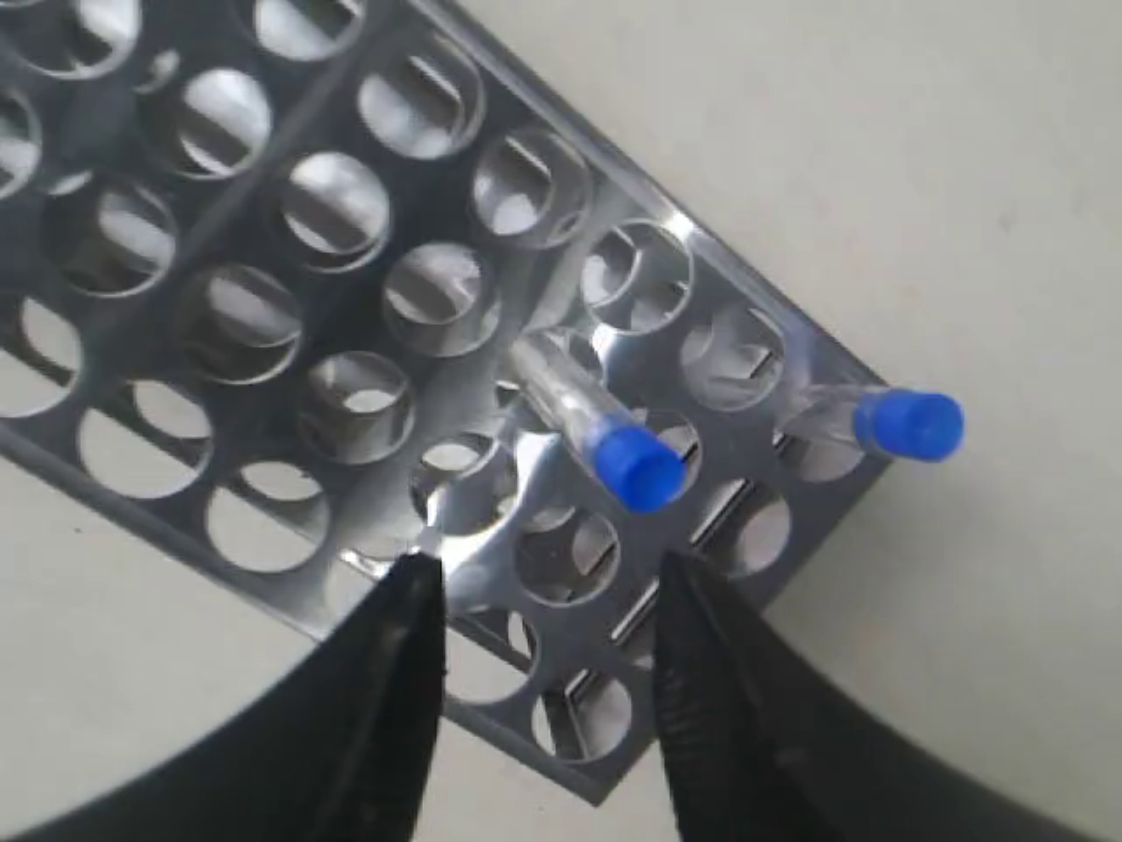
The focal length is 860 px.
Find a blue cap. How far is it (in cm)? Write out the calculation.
Pixel: (637, 465)
Opposite edges: (606, 435), (672, 500)
Span in pixels = √((672 − 606)² + (500 − 435)²) = 93 px
True span ≈ 1.5 cm
Depth = focal length × true span ÷ span in pixels = 860 × 1.5 ÷ 93 = 13.9 cm
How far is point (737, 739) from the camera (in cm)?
8.0
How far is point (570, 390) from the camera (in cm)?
15.9
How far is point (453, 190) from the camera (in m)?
0.156
